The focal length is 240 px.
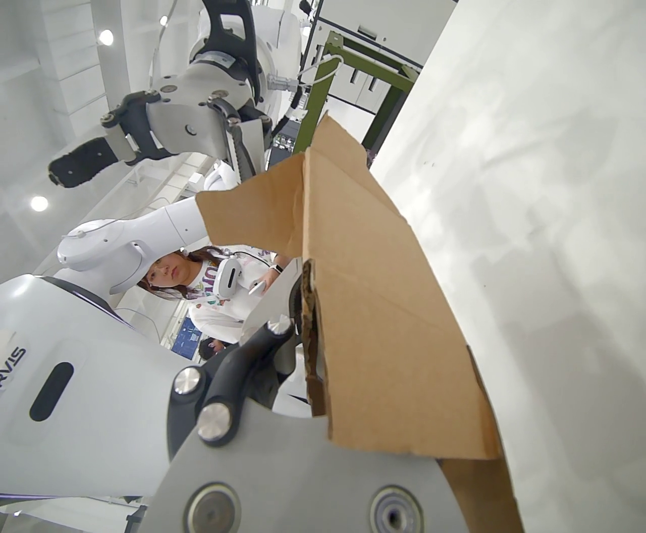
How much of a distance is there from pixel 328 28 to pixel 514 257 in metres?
1.533

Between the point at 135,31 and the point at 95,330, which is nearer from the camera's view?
the point at 95,330

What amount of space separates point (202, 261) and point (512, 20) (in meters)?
0.984

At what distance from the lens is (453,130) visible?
28.8cm

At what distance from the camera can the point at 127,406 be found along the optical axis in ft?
1.023

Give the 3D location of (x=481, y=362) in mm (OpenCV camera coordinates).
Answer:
(133, 89, 187)

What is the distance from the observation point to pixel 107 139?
14.8 centimetres

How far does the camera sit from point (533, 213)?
0.570ft

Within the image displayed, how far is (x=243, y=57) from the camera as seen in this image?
0.192m

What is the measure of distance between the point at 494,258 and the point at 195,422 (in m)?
0.234

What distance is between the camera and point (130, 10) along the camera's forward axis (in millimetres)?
3455

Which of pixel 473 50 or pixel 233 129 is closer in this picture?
pixel 233 129

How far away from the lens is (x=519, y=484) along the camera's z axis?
13.2 cm

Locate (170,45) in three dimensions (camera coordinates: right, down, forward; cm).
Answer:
(-295.6, -413.6, 448.0)

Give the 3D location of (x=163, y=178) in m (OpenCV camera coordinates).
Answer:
(-3.565, -1.701, 5.421)

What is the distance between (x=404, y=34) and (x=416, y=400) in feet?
5.236

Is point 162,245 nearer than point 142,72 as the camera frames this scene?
Yes

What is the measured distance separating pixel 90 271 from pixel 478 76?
65.2 cm

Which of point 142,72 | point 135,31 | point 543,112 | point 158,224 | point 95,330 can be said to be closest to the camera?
point 543,112

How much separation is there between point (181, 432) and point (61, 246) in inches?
21.24

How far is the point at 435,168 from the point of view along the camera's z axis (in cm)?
30.9

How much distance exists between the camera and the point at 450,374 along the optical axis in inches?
3.20

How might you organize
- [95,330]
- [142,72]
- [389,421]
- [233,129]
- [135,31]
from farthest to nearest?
[142,72] → [135,31] → [95,330] → [233,129] → [389,421]
